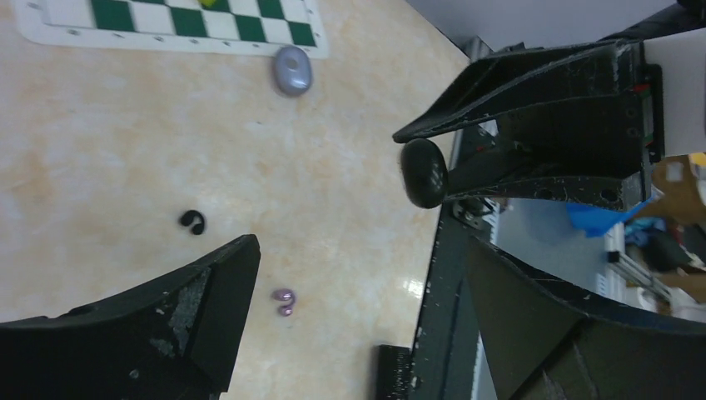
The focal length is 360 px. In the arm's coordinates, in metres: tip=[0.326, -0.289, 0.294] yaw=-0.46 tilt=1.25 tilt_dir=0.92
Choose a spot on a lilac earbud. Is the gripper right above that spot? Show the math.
Lilac earbud: pixel (283, 295)
Where the gripper would land: (231, 291)
Error right in the image ≈ 0.055 m
Error up in the image ≈ -0.002 m
Image right, in the arm's axes = (cos(yaw), sin(yaw)) = (cos(-0.46), sin(-0.46)) = (0.896, -0.444)
Image up, in the arm's axes = (-sin(yaw), cos(yaw)) = (0.444, 0.896)
Move = error right × image right + error up × image up = 0.055 × (0.896, -0.444) + (-0.002) × (0.444, 0.896) = (0.048, -0.026) m
New position = tip + move = (0.326, -0.289) + (0.048, -0.026) = (0.374, -0.315) m
Distance to move = √(0.048² + (-0.026)²) = 0.055 m
Lined up (within 0.02 m)? 0.055 ≥ 0.02, so no
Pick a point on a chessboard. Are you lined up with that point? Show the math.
Chessboard: pixel (234, 27)
Where the gripper would land: (231, 291)
Error right in the image ≈ -0.035 m
Error up in the image ≈ 0.319 m
Image right, in the arm's axes = (cos(yaw), sin(yaw)) = (cos(-0.46), sin(-0.46)) = (0.896, -0.444)
Image up, in the arm's axes = (-sin(yaw), cos(yaw)) = (0.444, 0.896)
Move = error right × image right + error up × image up = -0.035 × (0.896, -0.444) + 0.319 × (0.444, 0.896) = (0.110, 0.301) m
New position = tip + move = (0.326, -0.289) + (0.110, 0.301) = (0.436, 0.012) m
Distance to move = √(0.110² + 0.301²) = 0.320 m
Lined up (within 0.02 m)? 0.320 ≥ 0.02, so no
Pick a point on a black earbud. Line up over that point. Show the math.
Black earbud: pixel (192, 217)
Where the gripper would land: (231, 291)
Error right in the image ≈ -0.048 m
Error up in the image ≈ 0.072 m
Image right, in the arm's axes = (cos(yaw), sin(yaw)) = (cos(-0.46), sin(-0.46)) = (0.896, -0.444)
Image up, in the arm's axes = (-sin(yaw), cos(yaw)) = (0.444, 0.896)
Move = error right × image right + error up × image up = -0.048 × (0.896, -0.444) + 0.072 × (0.444, 0.896) = (-0.011, 0.086) m
New position = tip + move = (0.326, -0.289) + (-0.011, 0.086) = (0.315, -0.203) m
Distance to move = √((-0.011)² + 0.086²) = 0.087 m
Already lined up (within 0.02 m)? 0.087 ≥ 0.02, so no
